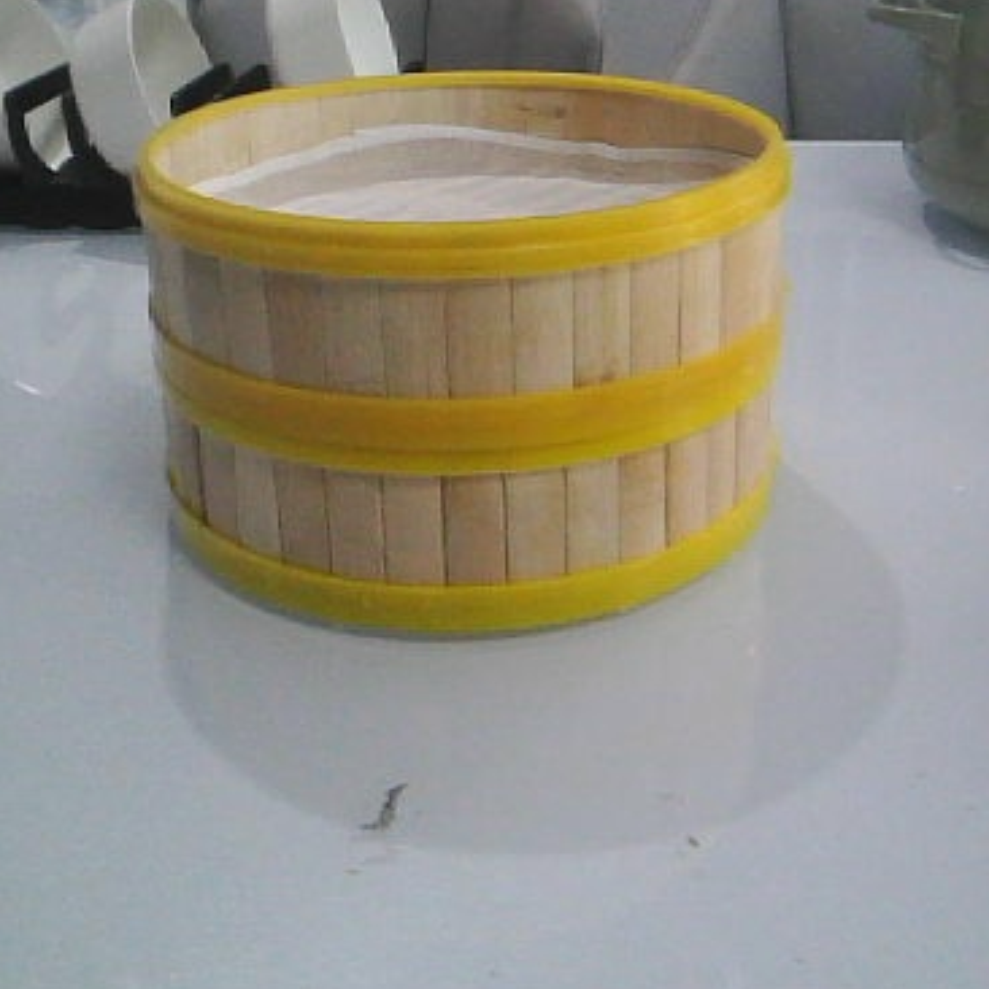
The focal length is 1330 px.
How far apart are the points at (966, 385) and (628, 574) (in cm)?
23.3
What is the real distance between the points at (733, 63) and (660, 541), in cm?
71.2
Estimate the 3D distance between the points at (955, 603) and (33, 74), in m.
0.69
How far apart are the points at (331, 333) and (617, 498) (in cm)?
9.8
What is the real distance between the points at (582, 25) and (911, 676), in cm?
114.0
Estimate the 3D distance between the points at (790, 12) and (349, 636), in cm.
82.0
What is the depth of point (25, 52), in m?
0.85
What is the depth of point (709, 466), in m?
0.42
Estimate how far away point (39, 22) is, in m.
0.83
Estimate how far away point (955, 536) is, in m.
0.46
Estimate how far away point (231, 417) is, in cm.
39.7
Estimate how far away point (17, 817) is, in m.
0.34
